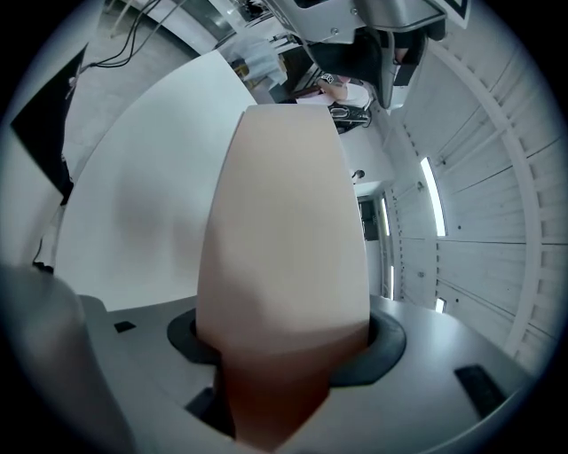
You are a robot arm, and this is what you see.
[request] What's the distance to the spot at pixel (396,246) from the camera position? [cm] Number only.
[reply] 338
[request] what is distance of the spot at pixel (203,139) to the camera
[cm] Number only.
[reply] 20
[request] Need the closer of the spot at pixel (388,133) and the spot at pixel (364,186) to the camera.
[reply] spot at pixel (388,133)
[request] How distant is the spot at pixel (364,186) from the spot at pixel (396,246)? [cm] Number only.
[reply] 210
